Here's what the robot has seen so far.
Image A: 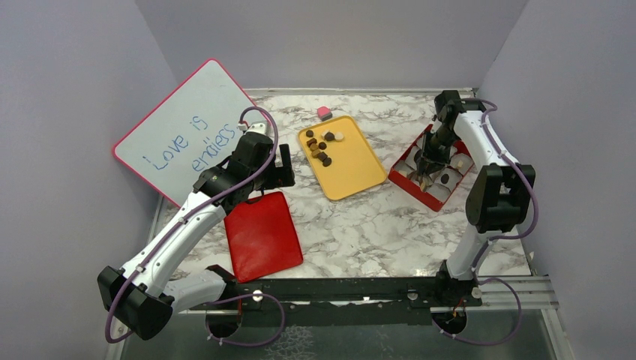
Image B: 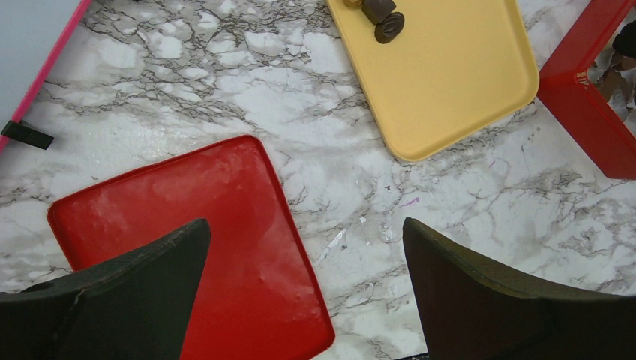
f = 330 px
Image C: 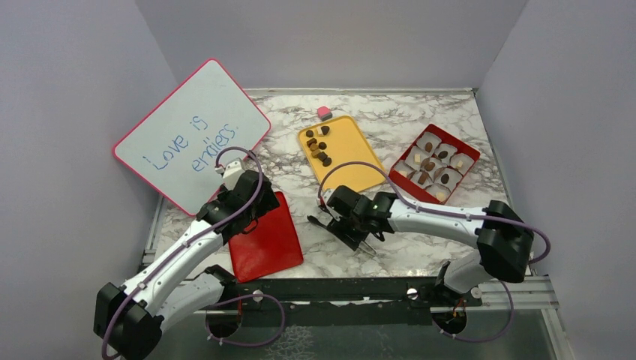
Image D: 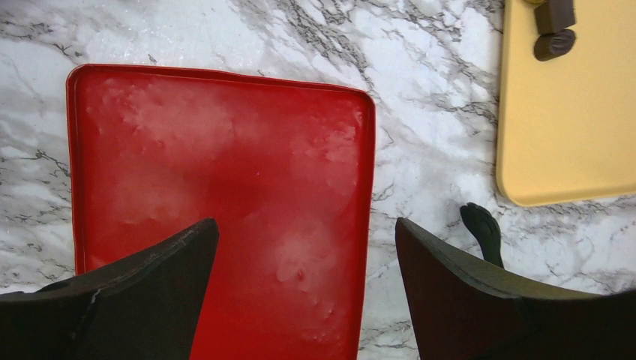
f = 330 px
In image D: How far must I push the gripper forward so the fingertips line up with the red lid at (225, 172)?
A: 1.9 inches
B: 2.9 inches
B
